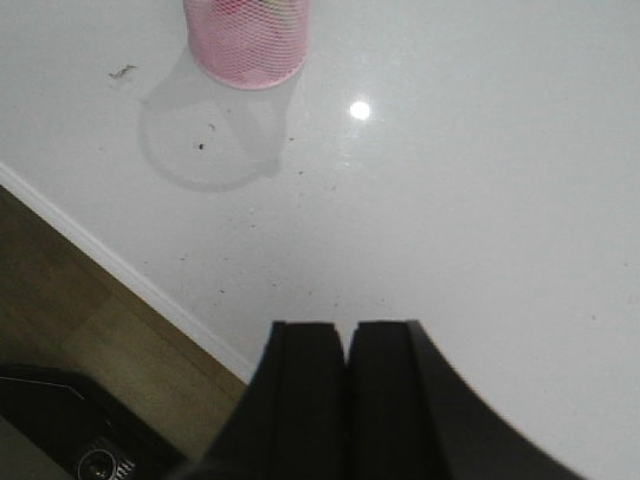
I'd like the distance from the camera to point (262, 449). (Unit: mm) Format: JSON
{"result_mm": 81}
Would you say point (421, 18) sits under 200 mm away from the camera? Format: JSON
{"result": false}
Compute the norm of the vector from point (427, 306) to point (315, 247). (Unit: mm) Format: JSON
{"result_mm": 76}
Between point (70, 218) and point (262, 449), what's the distance in mm? Format: JSON
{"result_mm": 302}
Give me the range from the camera to point (427, 306). (Unit: mm) Format: JSON
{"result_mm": 347}
Please determine how far apart point (45, 75) and point (363, 428) are. (Unit: mm) Format: JSON
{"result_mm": 366}
How far away does point (45, 75) sit from the point where this was shot in mm? Format: JSON
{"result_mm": 376}
